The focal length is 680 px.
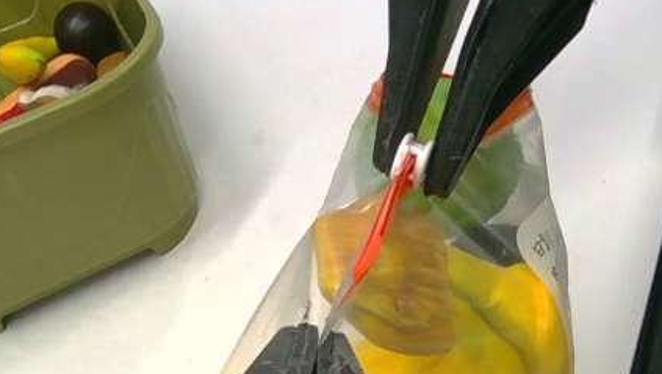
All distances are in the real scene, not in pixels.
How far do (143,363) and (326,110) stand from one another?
0.292 m

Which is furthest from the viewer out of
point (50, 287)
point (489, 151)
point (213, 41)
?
point (213, 41)

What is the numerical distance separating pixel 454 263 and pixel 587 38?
0.532 metres

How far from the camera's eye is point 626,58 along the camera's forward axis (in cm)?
63.3

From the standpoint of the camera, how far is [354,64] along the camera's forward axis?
2.267 feet

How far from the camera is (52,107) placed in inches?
16.22

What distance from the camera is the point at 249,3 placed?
2.657ft

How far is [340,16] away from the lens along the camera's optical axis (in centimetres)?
76.0

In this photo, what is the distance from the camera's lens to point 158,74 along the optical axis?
0.475 metres

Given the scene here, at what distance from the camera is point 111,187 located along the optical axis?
471mm

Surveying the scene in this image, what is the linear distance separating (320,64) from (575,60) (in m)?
0.244

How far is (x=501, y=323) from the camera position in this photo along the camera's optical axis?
19.9 centimetres

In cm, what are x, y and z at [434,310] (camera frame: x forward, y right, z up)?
(19.2, 3.0, -3.6)

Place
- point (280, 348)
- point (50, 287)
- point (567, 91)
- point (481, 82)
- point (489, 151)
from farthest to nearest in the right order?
point (567, 91) > point (50, 287) > point (489, 151) > point (481, 82) > point (280, 348)

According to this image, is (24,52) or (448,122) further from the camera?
(24,52)

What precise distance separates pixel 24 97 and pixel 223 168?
0.557 ft

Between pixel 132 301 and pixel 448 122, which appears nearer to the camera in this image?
pixel 448 122

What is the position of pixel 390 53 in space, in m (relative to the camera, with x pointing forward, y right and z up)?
(0.198, 0.017, 0.037)

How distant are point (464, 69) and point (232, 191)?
0.415m

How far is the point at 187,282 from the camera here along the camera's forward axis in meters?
0.519

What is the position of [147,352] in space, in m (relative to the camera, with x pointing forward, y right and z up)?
(0.476, -0.131, -0.119)

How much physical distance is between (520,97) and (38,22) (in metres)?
0.651

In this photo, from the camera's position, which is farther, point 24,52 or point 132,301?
point 24,52
